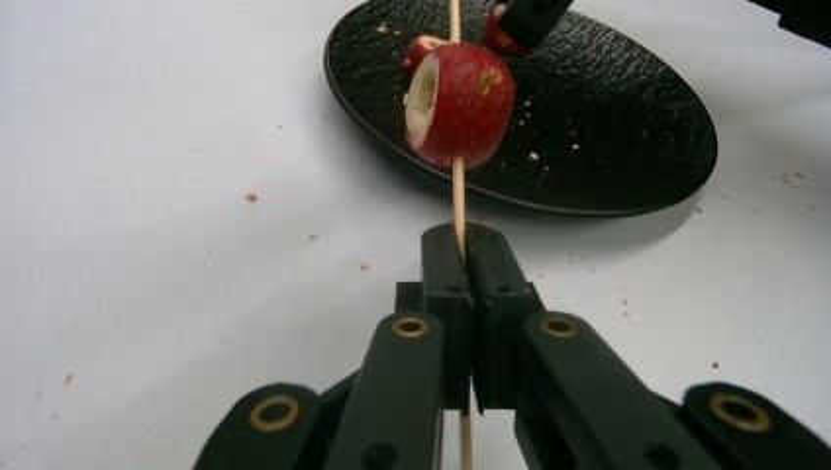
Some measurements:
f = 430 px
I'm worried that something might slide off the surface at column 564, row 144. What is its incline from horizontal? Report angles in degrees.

3

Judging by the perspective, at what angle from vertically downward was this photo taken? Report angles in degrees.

40

